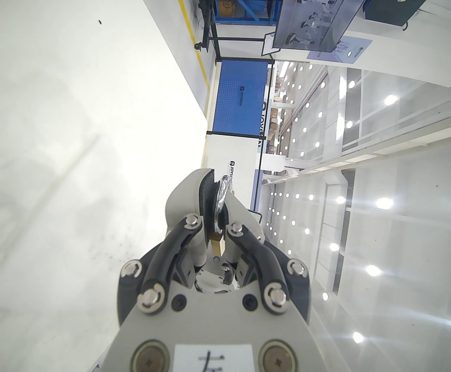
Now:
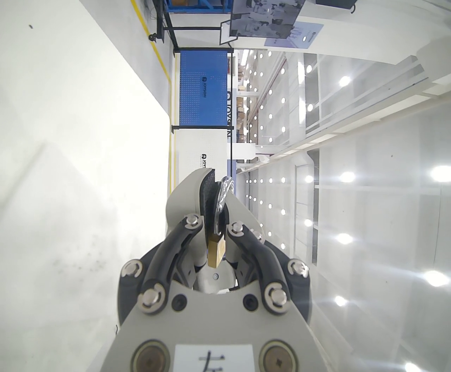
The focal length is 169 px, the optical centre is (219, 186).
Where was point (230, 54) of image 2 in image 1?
[271, 65]
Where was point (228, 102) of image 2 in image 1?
[263, 112]
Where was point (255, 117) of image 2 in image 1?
[288, 130]
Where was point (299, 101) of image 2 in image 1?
[337, 117]
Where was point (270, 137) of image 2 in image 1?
[301, 151]
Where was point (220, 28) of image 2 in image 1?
[263, 39]
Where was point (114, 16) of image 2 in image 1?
[165, 24]
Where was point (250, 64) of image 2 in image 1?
[289, 76]
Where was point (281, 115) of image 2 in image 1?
[317, 129]
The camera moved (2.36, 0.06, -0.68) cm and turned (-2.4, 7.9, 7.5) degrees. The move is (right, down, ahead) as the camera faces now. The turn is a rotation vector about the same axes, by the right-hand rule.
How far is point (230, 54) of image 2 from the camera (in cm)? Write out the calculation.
In image 1: (271, 65)
Lens distortion: too large to triangulate
Estimated depth ≈ 329.8 cm
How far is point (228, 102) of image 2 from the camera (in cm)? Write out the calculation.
In image 1: (263, 112)
Lens distortion: small
Without the rotation = (263, 112) rotated by (2.4, -7.9, -7.5) degrees = (229, 102)
Parallax in x = 229 - 228 = 1 px, too small to triangulate
Estimated depth ≈ 337.1 cm
